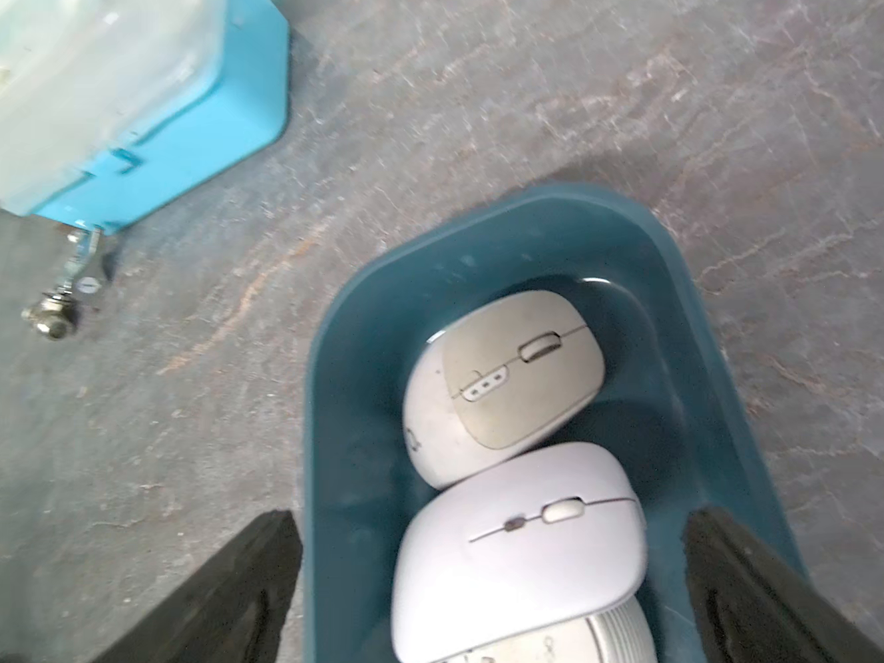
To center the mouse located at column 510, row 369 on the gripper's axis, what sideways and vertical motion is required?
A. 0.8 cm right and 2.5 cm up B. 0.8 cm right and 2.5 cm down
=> B
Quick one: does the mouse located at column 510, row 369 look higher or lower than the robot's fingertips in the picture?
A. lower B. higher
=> B
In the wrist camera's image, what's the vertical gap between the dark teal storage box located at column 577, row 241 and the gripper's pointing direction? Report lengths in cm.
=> 1.7 cm up
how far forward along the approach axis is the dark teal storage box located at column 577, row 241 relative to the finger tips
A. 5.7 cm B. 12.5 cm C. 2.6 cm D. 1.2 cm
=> B
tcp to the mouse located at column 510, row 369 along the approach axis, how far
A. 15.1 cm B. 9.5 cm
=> B
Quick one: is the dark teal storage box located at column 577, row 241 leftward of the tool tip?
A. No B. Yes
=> A
